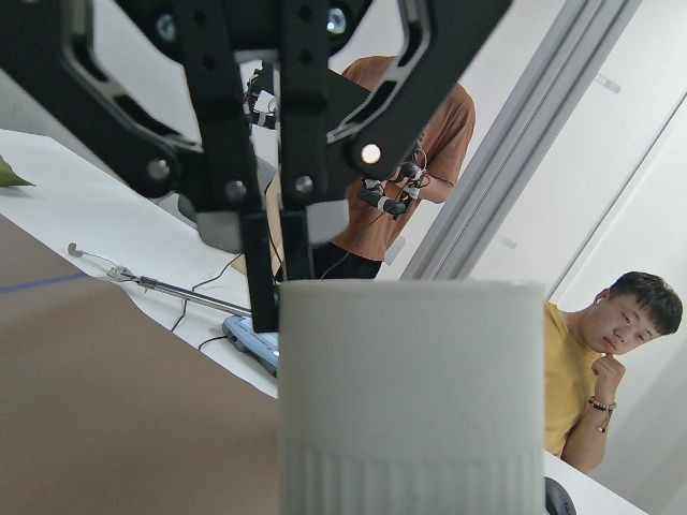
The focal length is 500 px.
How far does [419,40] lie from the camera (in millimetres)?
122

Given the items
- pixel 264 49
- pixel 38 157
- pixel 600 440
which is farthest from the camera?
pixel 600 440

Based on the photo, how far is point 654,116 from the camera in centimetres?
217.7

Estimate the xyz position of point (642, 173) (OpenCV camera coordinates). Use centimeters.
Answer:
(132.8, -36.9, 221.1)

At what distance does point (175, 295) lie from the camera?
951mm

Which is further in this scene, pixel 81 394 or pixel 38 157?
pixel 38 157

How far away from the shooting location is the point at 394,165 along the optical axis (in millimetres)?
132

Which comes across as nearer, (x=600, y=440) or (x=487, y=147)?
(x=487, y=147)

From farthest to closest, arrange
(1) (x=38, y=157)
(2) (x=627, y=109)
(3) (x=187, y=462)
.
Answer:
(2) (x=627, y=109), (1) (x=38, y=157), (3) (x=187, y=462)

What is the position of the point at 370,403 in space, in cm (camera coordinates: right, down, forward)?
(0.6, 3.3, 11.1)

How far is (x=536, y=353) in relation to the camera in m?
0.120

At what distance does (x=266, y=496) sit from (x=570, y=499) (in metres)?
0.759

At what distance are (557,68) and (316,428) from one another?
47.8 centimetres

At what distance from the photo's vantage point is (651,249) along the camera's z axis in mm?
2242

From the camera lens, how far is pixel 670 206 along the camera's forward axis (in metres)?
2.204

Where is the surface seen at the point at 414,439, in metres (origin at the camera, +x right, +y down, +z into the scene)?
(0.015, 0.040, 0.108)

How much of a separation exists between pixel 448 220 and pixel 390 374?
1.404 feet

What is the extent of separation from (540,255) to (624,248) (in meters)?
0.362

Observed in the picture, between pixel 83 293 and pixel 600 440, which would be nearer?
pixel 83 293

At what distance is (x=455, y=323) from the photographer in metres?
0.109

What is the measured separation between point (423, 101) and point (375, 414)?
7.6 cm

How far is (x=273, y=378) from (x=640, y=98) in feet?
7.002

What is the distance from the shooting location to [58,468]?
0.388 meters
